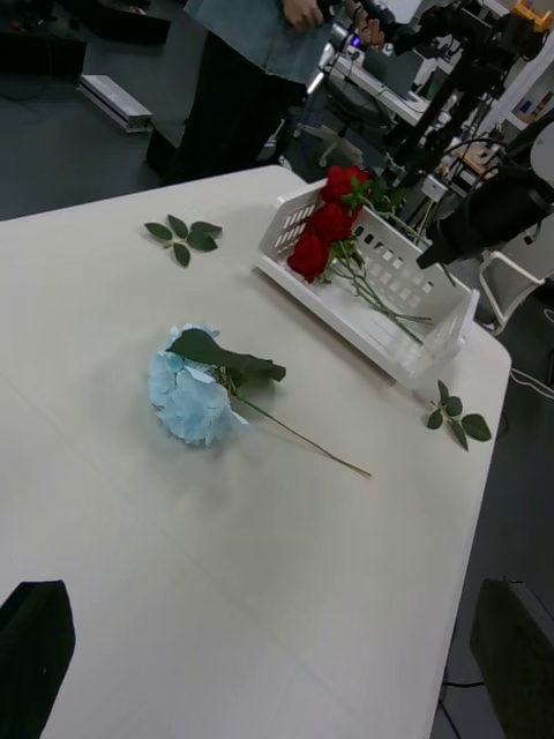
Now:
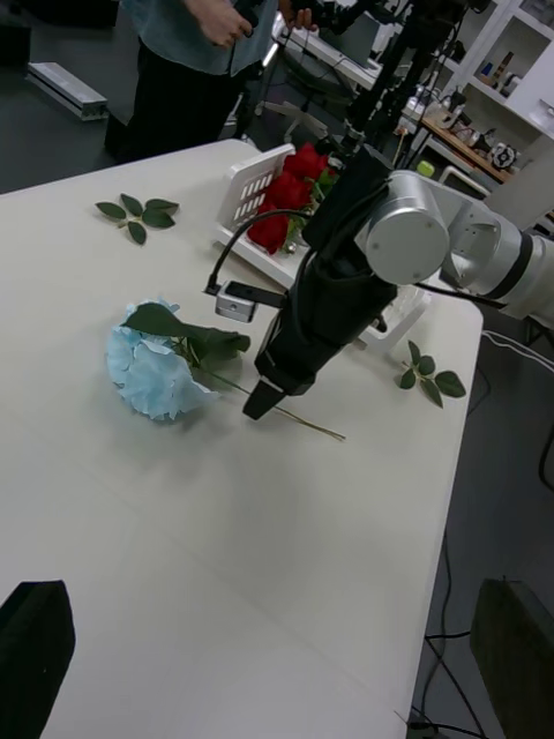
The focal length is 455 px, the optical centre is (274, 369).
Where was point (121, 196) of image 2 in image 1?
[168, 217]
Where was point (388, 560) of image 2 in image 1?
[408, 605]
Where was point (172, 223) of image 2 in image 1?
[215, 246]
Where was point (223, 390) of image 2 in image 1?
[257, 420]
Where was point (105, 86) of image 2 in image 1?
[152, 101]
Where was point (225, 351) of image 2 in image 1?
[261, 381]
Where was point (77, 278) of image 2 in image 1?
[123, 297]
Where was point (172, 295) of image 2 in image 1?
[213, 320]
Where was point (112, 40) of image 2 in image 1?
[161, 57]
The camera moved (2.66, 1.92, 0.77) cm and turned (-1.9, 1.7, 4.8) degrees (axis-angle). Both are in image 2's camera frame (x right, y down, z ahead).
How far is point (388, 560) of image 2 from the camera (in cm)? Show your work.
In image 1: (408, 605)
Lens distortion: small
Corrected for the turn = (408, 605) rotated by (1.9, -1.7, -4.8) degrees = (410, 573)
Shift in x = 410 - 388 = 22 px
Pixels from centre = 410 - 274 = 136 px
Depth = (focal length * move right - pixels from centre * move ahead) / shift = (455 * 2.66 - 136 * 0.77) / 22 = (1210.3 - 104.72) / 22 = 1105.58 / 22 = 50.3 cm
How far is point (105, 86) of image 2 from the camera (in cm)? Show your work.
In image 1: (152, 101)
Lens distortion: small
Corrected for the turn = (152, 101) rotated by (1.9, -1.7, -4.8) degrees = (111, 90)
Shift in x = 111 - 105 = 6 px, too small to triangulate
Depth by eye ≈ 270.0 cm
